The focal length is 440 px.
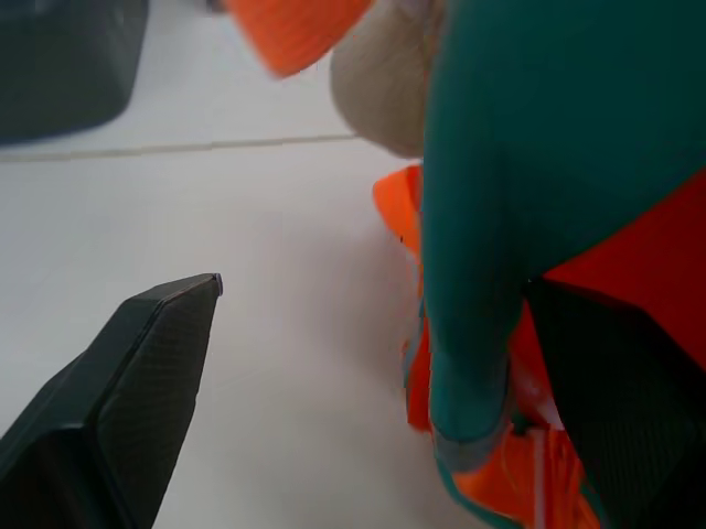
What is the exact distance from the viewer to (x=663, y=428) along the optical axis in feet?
0.20

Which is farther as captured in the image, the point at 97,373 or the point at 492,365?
the point at 492,365

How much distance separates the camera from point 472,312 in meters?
0.09

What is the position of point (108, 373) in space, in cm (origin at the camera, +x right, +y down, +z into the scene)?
(-3.3, 1.5, 6.0)

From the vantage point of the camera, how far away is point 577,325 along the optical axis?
0.255ft

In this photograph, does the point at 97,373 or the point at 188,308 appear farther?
the point at 188,308

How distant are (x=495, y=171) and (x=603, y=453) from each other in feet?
0.17

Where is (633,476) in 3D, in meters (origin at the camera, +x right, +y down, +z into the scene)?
(0.044, 0.032, 0.066)

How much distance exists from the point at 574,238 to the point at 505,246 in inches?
0.51

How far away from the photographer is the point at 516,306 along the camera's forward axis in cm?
9.3

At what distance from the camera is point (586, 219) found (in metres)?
0.08

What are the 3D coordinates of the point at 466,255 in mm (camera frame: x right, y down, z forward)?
(21, -2, 78)

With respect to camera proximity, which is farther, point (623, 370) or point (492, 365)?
point (492, 365)

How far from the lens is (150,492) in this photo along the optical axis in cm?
6.8

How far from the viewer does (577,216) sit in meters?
0.08

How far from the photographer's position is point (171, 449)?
7.5 cm

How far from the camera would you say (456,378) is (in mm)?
97

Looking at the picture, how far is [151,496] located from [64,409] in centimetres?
2.3

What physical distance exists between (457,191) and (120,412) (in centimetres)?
6.0

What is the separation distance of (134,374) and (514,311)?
0.07m

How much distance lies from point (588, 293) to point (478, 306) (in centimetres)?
2.0
